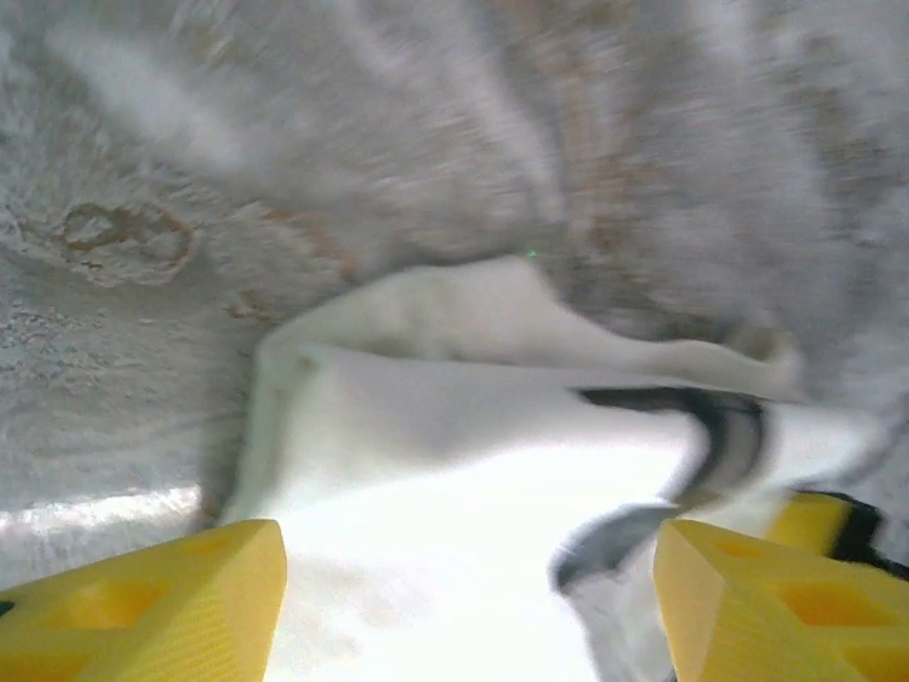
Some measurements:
The shirt near (467, 469) lies roughly 4.0 cm from the fingertips.
